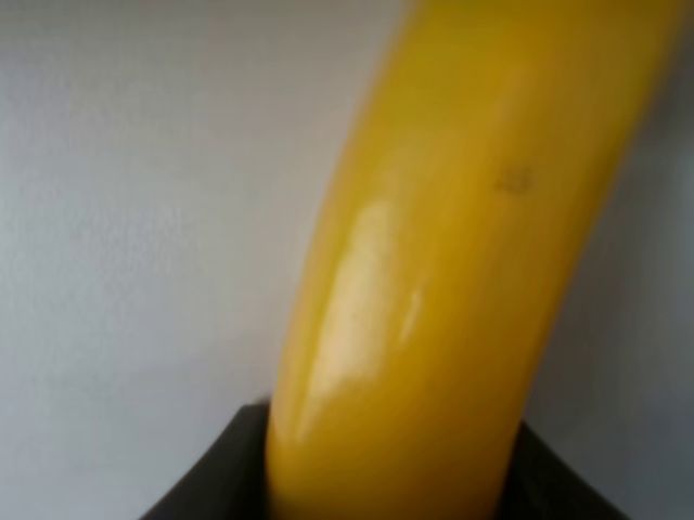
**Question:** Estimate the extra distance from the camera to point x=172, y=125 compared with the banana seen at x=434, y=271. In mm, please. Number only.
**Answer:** 29

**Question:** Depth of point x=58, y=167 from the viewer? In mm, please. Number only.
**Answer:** 111

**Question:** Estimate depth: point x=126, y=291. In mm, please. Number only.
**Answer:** 116

